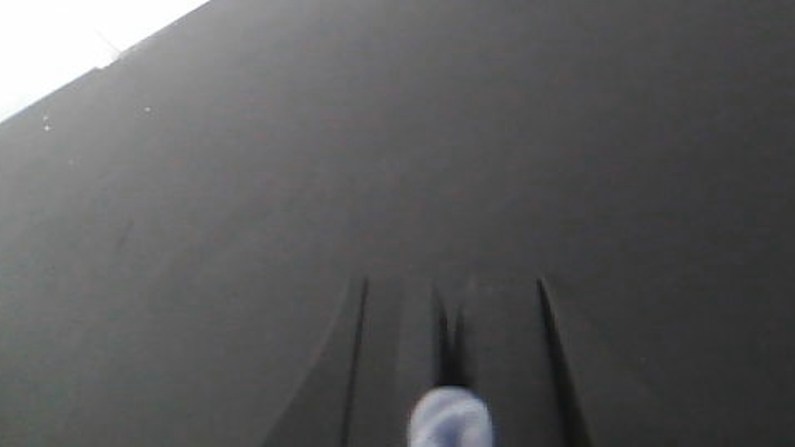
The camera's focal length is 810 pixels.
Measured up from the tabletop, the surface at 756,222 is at 0 centimetres.
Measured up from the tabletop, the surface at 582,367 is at 11 centimetres.
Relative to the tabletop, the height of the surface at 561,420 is 11 centimetres.
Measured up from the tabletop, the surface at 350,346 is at 12 centimetres.
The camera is 18 centimetres above the tabletop.
